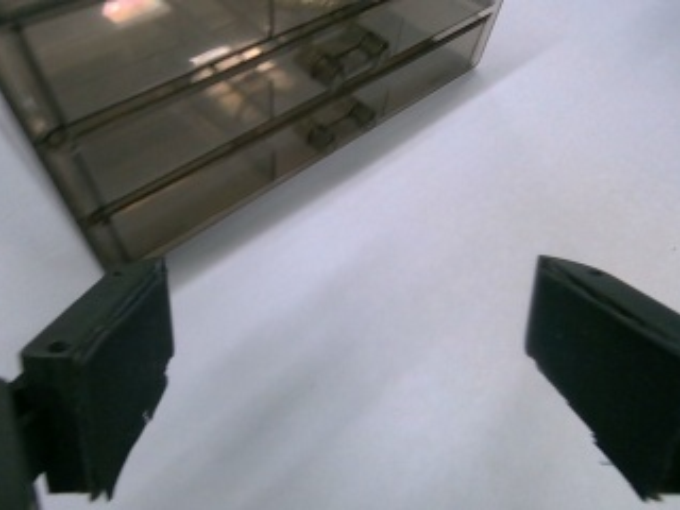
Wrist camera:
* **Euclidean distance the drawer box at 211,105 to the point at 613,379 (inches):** 5.2
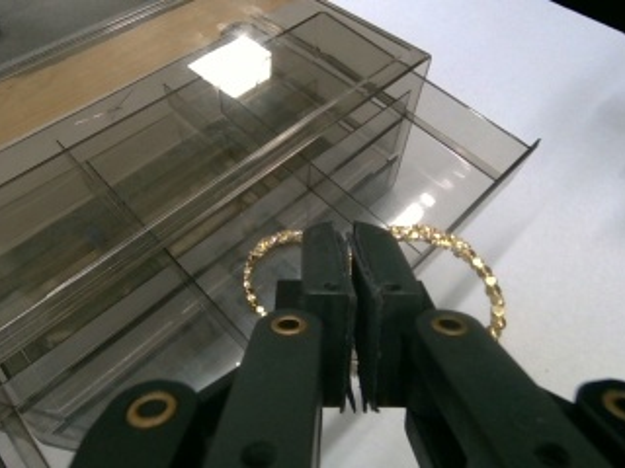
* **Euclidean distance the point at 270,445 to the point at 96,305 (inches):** 4.6
